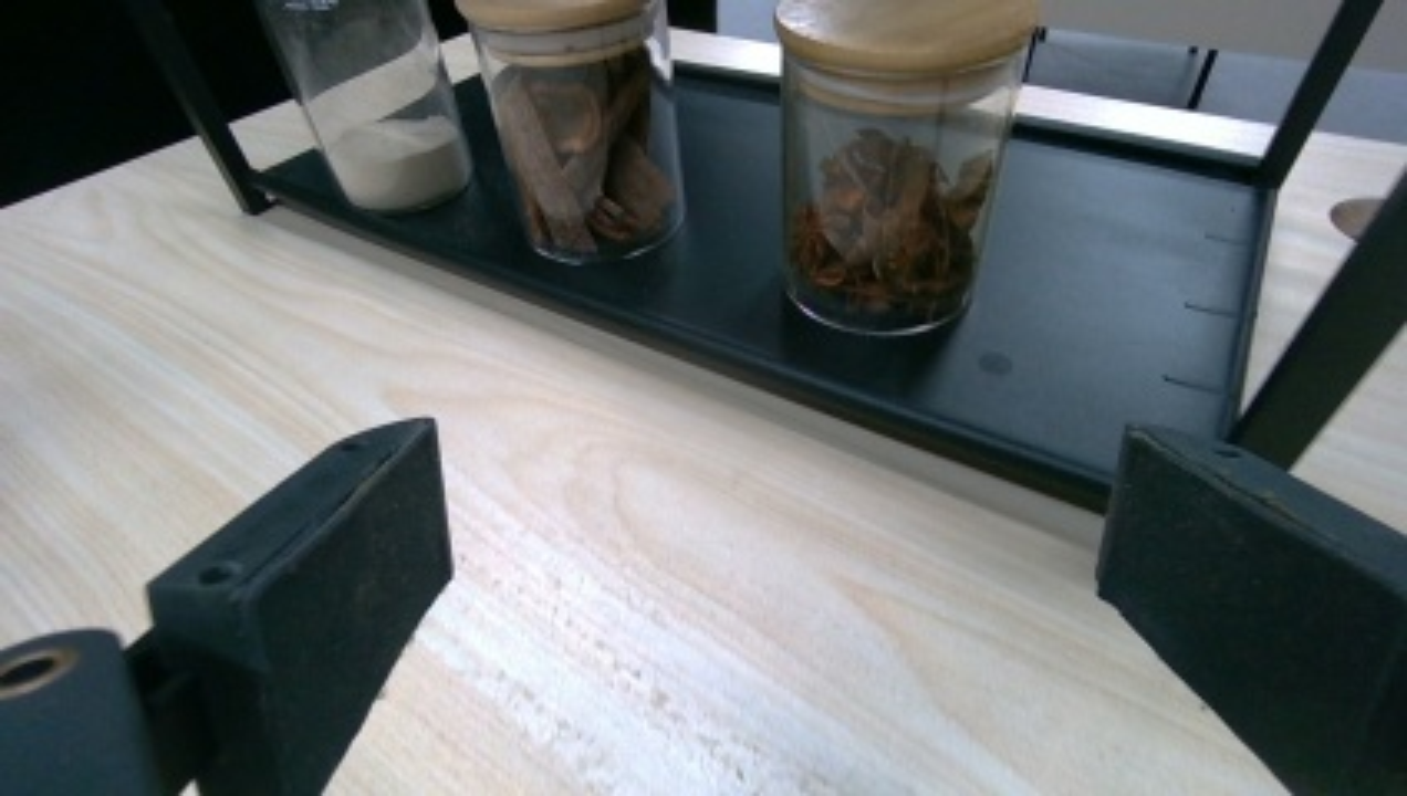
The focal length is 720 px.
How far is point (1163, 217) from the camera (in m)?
0.265
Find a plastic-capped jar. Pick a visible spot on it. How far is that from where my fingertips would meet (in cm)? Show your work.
Where the fingertips would meet: pixel (759, 440), depth ≈ 11.2 cm
Plastic-capped jar: pixel (900, 71), depth ≈ 17.1 cm
Forward = object depth − fingertip depth = 17.1 − 11.2 = 5.9 cm
Right of the fingertips ≈ 3.8 cm
Down from the fingertips ≈ -8.4 cm
Straight-line distance = √(forward² + right² + down²) = √(5.9² + 3.8² + (-8.4)²) = 10.9 cm
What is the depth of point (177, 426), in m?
0.230
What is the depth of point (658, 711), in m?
0.155
